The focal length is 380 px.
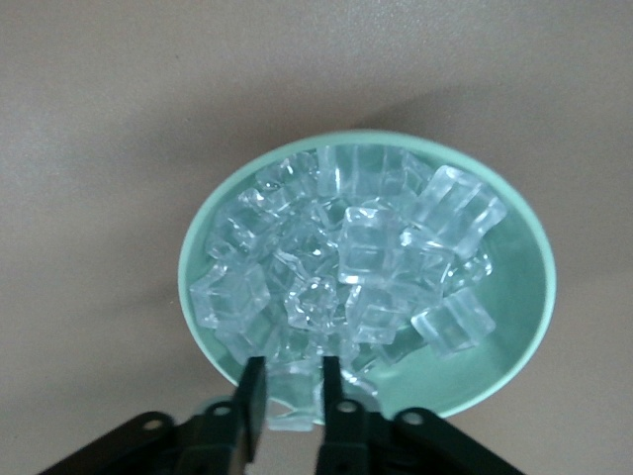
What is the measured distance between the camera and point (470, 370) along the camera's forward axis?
150 millimetres

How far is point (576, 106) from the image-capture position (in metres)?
0.154

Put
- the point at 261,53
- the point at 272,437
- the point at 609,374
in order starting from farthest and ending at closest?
the point at 272,437
the point at 609,374
the point at 261,53

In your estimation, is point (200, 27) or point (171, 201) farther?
point (171, 201)

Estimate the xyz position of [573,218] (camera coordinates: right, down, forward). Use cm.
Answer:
(11.6, -1.0, 17.3)

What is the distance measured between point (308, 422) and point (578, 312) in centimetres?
14.6

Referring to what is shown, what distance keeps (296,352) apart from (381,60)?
0.125 meters

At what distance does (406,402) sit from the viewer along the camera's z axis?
161 mm

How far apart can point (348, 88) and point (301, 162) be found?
0.041 meters

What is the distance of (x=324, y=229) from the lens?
5.99 inches

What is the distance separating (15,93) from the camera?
6.61 inches

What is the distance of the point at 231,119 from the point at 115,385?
18.2 cm

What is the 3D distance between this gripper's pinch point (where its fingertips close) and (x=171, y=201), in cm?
10.0

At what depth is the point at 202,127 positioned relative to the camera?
0.168 m

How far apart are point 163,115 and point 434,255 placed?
13.0cm

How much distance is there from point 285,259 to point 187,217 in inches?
2.42

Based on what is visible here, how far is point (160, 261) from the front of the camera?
0.198 metres

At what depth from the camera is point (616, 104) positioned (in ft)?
0.501

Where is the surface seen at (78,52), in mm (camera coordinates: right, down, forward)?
(-101, -78, 159)

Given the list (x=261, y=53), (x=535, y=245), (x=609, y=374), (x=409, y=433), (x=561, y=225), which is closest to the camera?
(x=409, y=433)

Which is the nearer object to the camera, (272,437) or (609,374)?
(609,374)

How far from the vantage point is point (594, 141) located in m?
0.159

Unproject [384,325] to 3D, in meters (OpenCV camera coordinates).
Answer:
(0.027, 0.035, 0.156)

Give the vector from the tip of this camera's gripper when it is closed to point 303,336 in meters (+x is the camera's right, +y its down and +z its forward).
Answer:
(0.004, -0.018, 0.000)

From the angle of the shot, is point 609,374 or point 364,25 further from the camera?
point 609,374

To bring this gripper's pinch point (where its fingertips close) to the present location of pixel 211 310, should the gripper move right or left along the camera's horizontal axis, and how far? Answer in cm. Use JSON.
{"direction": "left", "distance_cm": 3.3}

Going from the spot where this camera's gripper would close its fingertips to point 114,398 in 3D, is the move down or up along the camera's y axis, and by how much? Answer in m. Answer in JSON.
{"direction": "down", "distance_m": 0.041}
